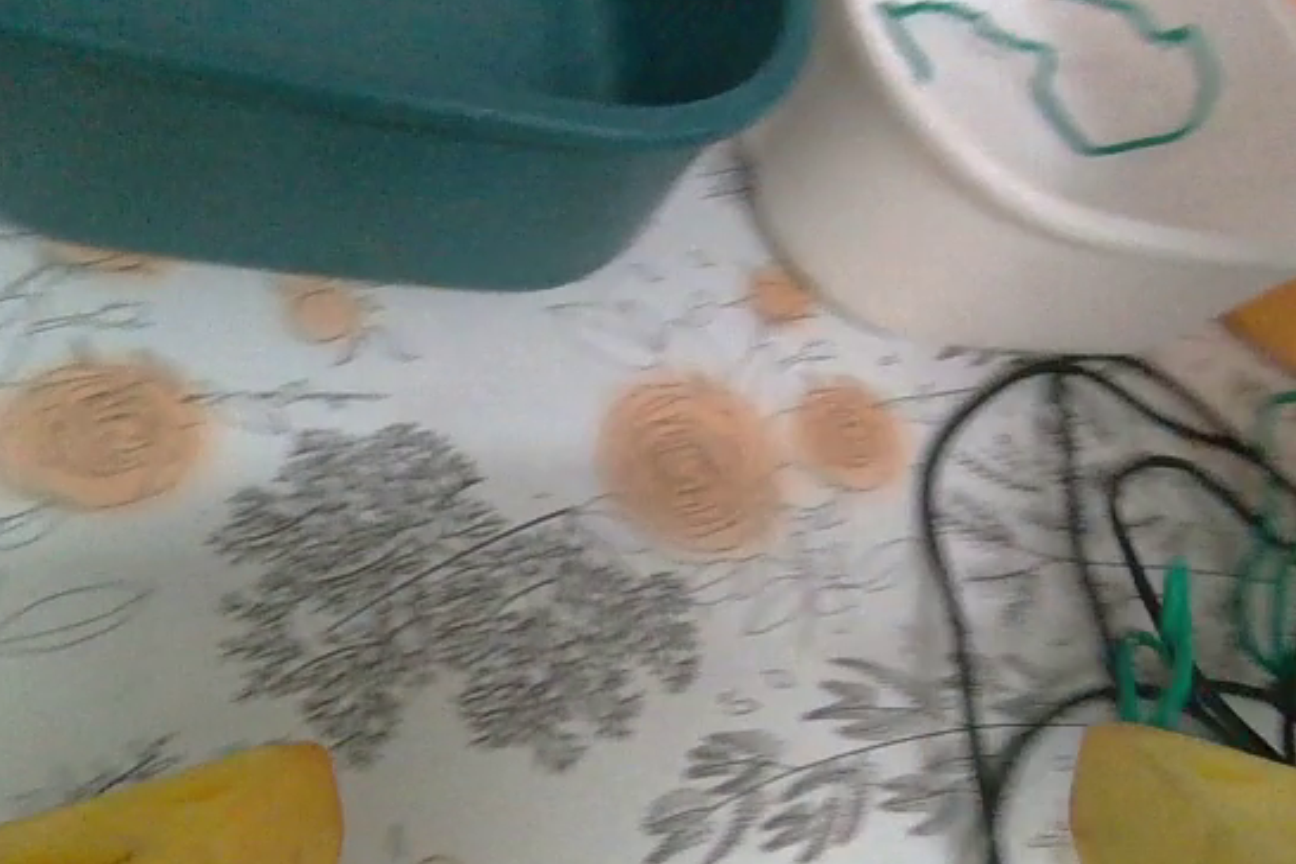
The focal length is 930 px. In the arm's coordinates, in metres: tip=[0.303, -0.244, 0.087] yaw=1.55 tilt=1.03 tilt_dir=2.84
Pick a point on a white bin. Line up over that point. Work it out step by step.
White bin: pixel (1066, 131)
Where the gripper would land: (528, 852)
Error right in the picture ≈ 0.160 m
Error up in the picture ≈ 0.220 m
Picture right, in the arm's axes = (cos(yaw), sin(yaw)) = (cos(1.55), sin(1.55)) = (0.021, 1.000)
Picture up, in the arm's axes = (-sin(yaw), cos(yaw)) = (-1.000, 0.021)
Move = error right * picture right + error up * picture up = 0.160 * (0.021, 1.000) + 0.220 * (-1.000, 0.021) = (-0.217, 0.165) m
Goal = tip + move = (0.303, -0.244) + (-0.217, 0.165) = (0.086, -0.079) m
Distance to move = sqrt((-0.217)^2 + 0.165^2) = 0.273 m
Already lined up (within 0.02 m)? 0.273 >= 0.02, so no
